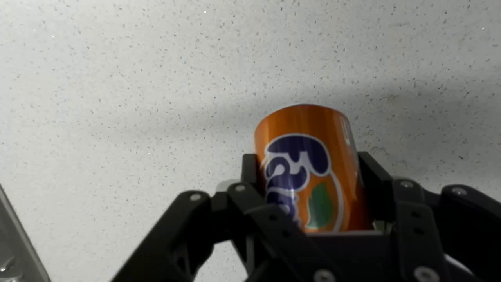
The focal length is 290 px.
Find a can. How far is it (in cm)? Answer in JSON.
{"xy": [305, 121], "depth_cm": 14.7}
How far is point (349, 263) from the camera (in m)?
0.08
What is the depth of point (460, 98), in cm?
29.0
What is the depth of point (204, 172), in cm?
36.5
